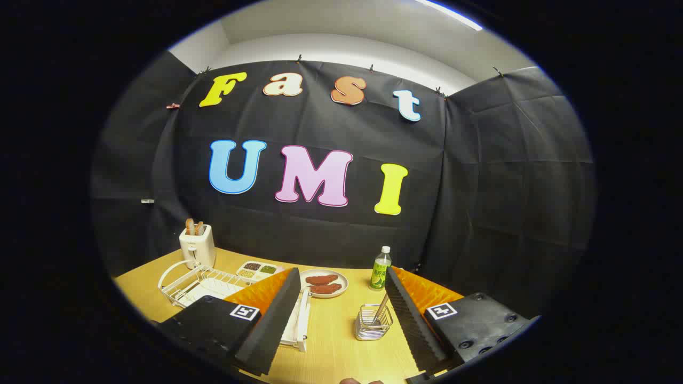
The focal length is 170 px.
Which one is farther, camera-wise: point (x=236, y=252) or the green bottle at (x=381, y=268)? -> Ranking point (x=236, y=252) and the green bottle at (x=381, y=268) by depth, the farther comes out as point (x=236, y=252).
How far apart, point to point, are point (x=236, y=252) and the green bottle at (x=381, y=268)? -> In the real scene, point (x=236, y=252) and the green bottle at (x=381, y=268) are separated by 700 millimetres, point to point.
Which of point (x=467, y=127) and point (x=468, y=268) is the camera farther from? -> Of point (x=467, y=127) and point (x=468, y=268), the one with the larger depth is point (x=467, y=127).
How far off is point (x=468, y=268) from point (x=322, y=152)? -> The actual distance between point (x=322, y=152) and point (x=468, y=268) is close to 1034 millimetres.
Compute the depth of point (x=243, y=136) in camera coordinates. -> By my estimate, point (x=243, y=136) is 722 millimetres from the camera.
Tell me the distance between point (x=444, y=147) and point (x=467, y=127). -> Point (x=444, y=147) and point (x=467, y=127) are 239 millimetres apart.
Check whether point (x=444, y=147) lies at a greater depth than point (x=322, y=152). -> yes
